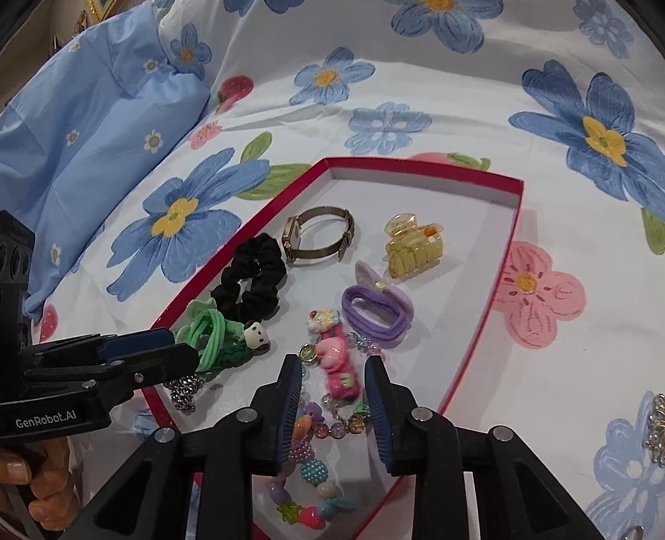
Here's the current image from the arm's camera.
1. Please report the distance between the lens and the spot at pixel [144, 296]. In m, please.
Approx. 0.249m
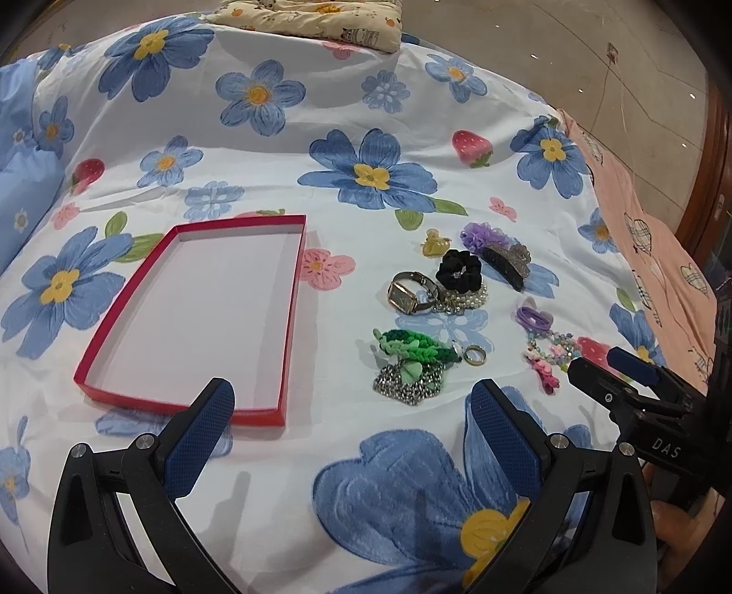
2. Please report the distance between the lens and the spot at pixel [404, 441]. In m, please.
Approx. 0.165m
